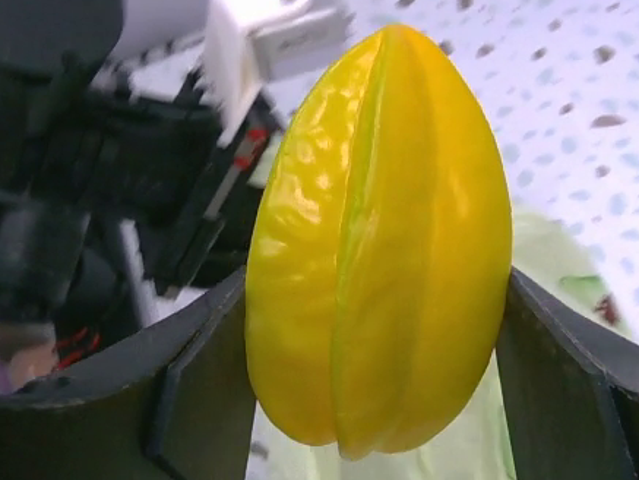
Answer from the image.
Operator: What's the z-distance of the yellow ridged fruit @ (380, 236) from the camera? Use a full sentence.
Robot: The distance from the camera to the yellow ridged fruit @ (380, 236) comes out to 10.7 centimeters.
